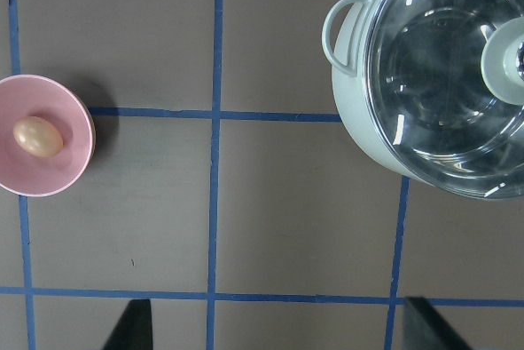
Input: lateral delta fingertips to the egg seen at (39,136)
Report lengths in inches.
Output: 9.8 inches to the left to line up with the egg seen at (39,136).
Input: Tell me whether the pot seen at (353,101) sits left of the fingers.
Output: No.
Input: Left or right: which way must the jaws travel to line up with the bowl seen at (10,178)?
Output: Looks like left.
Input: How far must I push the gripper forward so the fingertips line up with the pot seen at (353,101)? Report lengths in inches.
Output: About 10.1 inches.
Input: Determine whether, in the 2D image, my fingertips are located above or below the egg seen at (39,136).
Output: In the 2D image, the fingertips are below the egg seen at (39,136).
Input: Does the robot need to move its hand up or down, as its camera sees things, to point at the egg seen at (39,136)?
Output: It's up.
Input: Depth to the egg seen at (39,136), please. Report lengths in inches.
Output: Maybe 18.8 inches.
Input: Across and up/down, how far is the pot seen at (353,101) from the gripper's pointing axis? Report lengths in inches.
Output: The in-plane displacement from the gripper axis to the pot seen at (353,101) amounts to 3.8 inches to the right and 3.5 inches up.
